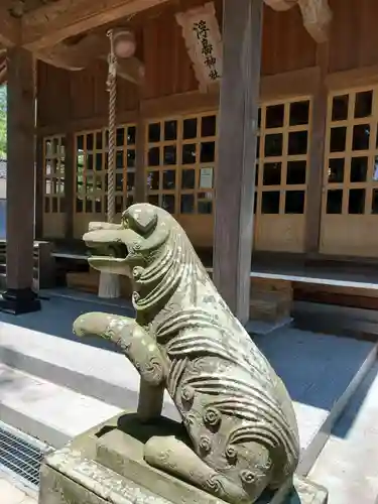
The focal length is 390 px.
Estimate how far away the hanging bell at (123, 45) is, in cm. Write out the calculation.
Endpoints: (124, 28), (124, 58)
Physical span ≈ 38.1 cm
Span in the image = 58 - 28 = 30 px
Distance from the camera = focal length * physical span / span in the image = 390 * 38.1 / 30 = 495.3 cm
